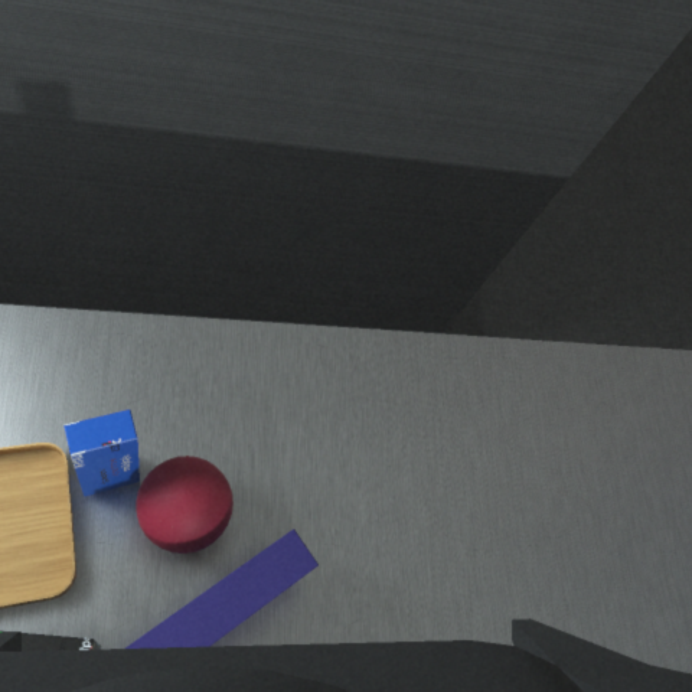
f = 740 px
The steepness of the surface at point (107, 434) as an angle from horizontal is 0 degrees.
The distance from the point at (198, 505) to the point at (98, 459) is 7 centimetres.
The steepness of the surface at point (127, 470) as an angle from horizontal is 90 degrees.
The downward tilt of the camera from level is 61 degrees.
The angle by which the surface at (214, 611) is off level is 0 degrees.
